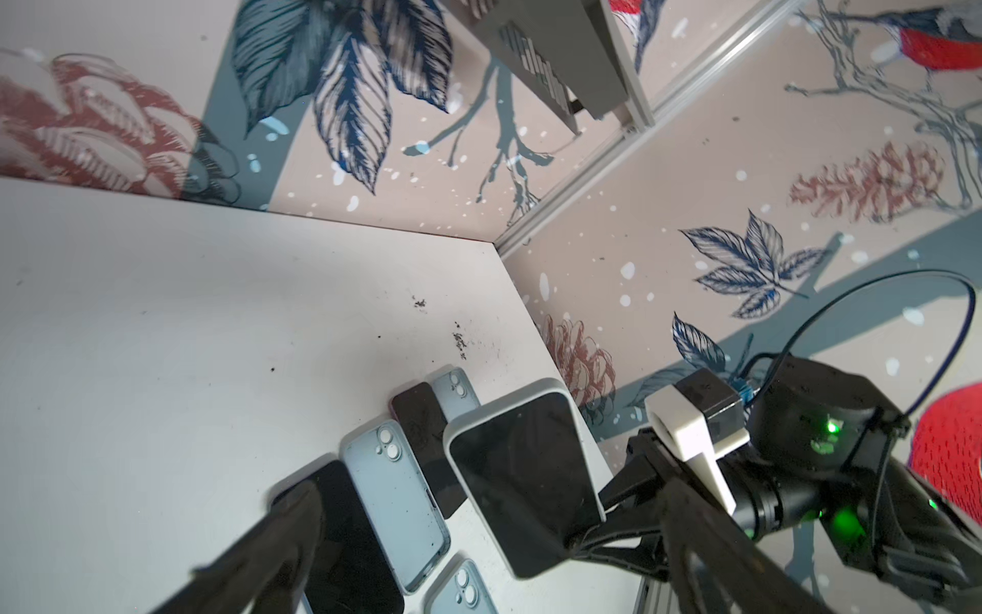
the light-blue phone case at pixel (455, 587) offset from the gripper tips along pointing direction (m) = 0.14
shift to point the fingers at the light-blue phone case at pixel (455, 587) (m; positive means right and up) = [-0.03, -0.34]
